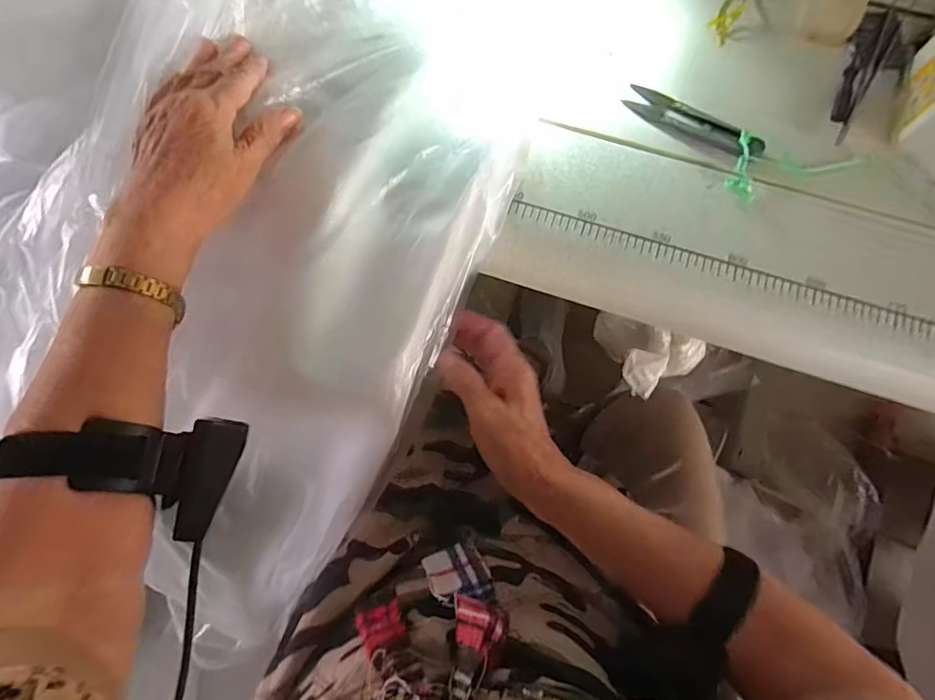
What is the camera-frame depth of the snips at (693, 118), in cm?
35.5
